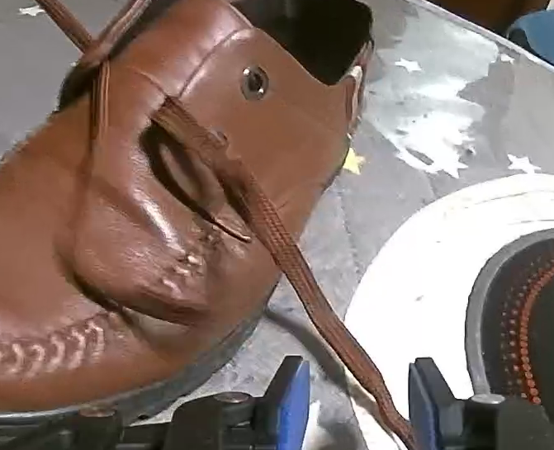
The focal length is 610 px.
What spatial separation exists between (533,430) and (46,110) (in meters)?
0.290

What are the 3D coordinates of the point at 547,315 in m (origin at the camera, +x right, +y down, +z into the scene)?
(0.122, 0.042, 0.258)

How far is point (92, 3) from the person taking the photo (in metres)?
0.434

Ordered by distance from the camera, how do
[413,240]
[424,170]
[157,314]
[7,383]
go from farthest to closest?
[424,170] → [413,240] → [157,314] → [7,383]

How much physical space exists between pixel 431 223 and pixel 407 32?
27.7cm

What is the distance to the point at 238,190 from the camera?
19.3cm

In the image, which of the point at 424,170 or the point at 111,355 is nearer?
the point at 111,355

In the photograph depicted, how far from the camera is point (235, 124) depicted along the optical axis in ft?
0.646

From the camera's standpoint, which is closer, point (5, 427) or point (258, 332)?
point (5, 427)

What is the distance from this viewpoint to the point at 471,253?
28.4 cm

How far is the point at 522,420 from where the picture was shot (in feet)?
0.295

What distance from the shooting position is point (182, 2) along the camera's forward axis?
0.692ft

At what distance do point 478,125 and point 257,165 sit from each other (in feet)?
0.791

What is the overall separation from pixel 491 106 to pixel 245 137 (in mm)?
286

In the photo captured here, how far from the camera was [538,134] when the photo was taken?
40.4 cm

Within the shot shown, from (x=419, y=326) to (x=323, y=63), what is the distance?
0.133 m

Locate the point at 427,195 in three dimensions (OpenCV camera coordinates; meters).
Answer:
(0.078, -0.016, 0.313)

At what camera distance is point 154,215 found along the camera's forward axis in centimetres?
18.4

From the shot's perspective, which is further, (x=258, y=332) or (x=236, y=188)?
(x=258, y=332)

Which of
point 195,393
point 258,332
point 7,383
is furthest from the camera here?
point 258,332

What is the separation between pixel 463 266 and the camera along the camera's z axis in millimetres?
275

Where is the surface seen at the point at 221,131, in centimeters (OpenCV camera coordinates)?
(-1.8, -3.0, 19.4)
